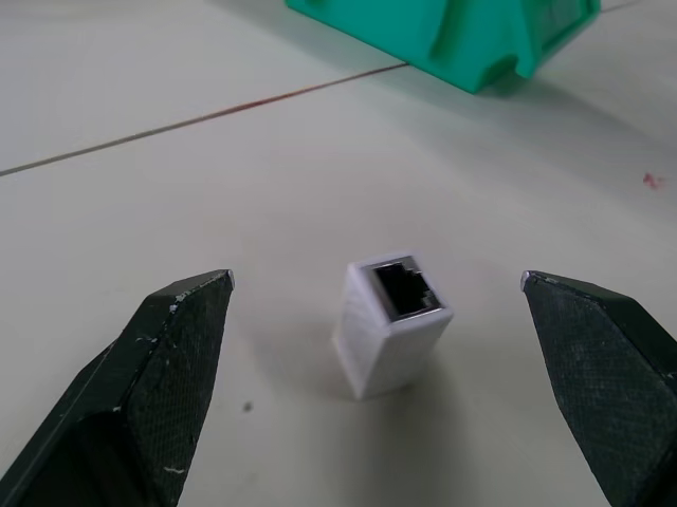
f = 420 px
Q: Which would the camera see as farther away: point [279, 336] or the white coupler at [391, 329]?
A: Looking at point [279, 336] and the white coupler at [391, 329], the one further back is point [279, 336].
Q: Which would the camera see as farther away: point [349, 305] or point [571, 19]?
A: Looking at point [349, 305] and point [571, 19], the one further back is point [571, 19].
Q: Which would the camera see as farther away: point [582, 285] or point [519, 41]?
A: Looking at point [582, 285] and point [519, 41], the one further back is point [519, 41].
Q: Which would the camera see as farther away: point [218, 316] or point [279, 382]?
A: Looking at point [218, 316] and point [279, 382], the one further back is point [279, 382].
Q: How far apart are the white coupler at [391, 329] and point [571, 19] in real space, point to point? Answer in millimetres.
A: The estimated distance from point [571, 19] to the white coupler at [391, 329] is 231 mm.
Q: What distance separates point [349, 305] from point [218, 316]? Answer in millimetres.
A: Measured in 3D, the distance from point [349, 305] to point [218, 316] is 35 mm.
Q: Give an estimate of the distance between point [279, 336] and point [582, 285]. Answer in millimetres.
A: A straight line from point [279, 336] to point [582, 285] would be 80 mm long.
